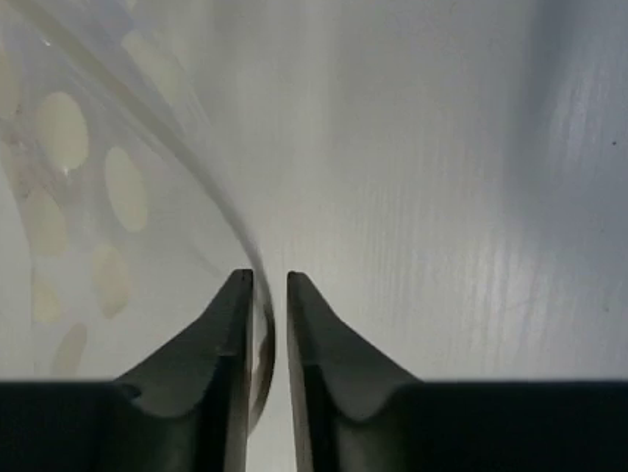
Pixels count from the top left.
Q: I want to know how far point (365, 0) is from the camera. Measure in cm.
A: about 22.8 cm
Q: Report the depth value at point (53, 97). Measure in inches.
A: about 11.0 in
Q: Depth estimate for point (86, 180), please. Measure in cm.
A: about 29.1 cm
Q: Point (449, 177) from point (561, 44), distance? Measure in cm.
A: about 6.4 cm
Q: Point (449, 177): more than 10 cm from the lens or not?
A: yes
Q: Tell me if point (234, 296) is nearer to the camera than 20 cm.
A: yes
